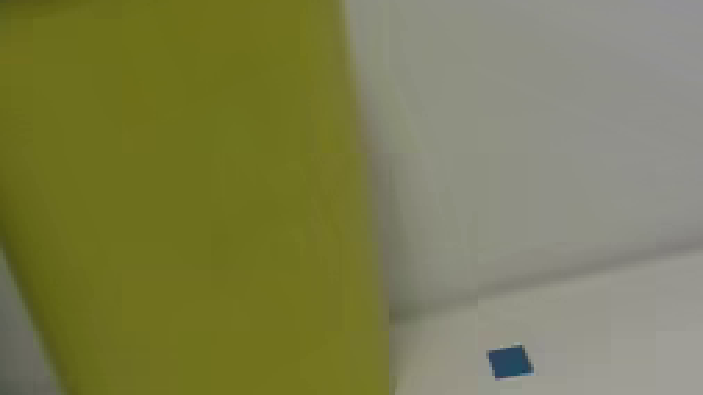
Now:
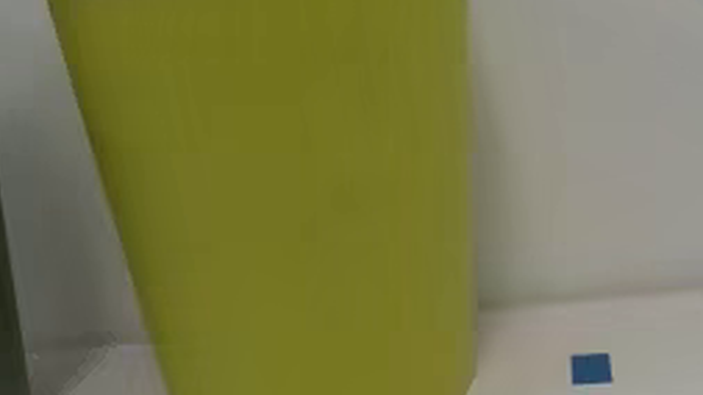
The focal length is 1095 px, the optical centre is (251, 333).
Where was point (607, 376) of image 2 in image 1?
[526, 367]
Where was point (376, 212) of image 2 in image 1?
[280, 231]
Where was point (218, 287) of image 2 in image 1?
[128, 327]
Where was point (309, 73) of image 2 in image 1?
[197, 97]
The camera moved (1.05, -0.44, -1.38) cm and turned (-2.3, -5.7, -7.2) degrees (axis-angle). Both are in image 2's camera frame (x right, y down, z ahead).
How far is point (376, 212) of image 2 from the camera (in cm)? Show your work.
Match in image 1: (280, 231)
Lens distortion: small
Without the rotation = (280, 231) rotated by (2.3, 5.7, 7.2) degrees = (405, 197)
Shift in x = 405 - 376 = 29 px
Pixels from centre = 405 - 251 = 154 px
Depth = (focal length * move right - pixels from centre * move ahead) / shift = (1095 * 1.05 - 154 * (-1.38)) / 29 = (1149.75 - (-212.52)) / 29 = 1362.27 / 29 = 47.0 cm
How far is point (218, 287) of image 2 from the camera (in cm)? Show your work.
Match in image 1: (128, 327)
Lens distortion: small
Without the rotation = (128, 327) rotated by (2.3, 5.7, 7.2) degrees = (242, 275)
Shift in x = 242 - 218 = 24 px
Pixels from centre = 242 - 251 = -9 px
Depth = (focal length * move right - pixels from centre * move ahead) / shift = (1095 * 1.05 - (-9) * (-1.38)) / 24 = (1149.75 - 12.42) / 24 = 1137.33 / 24 = 47.4 cm
